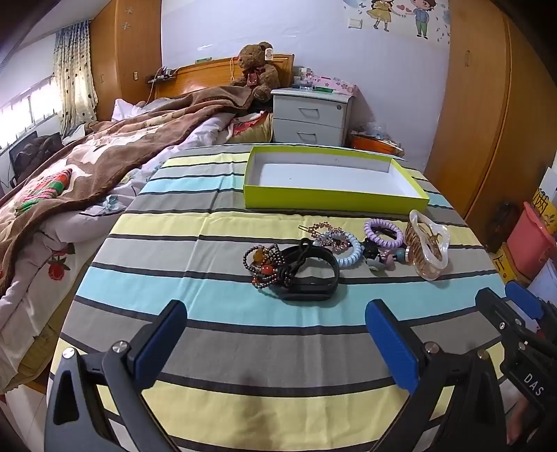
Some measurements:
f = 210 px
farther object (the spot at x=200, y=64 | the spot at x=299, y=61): spot at x=200, y=64
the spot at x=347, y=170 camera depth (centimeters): 37
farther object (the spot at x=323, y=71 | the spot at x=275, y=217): spot at x=323, y=71
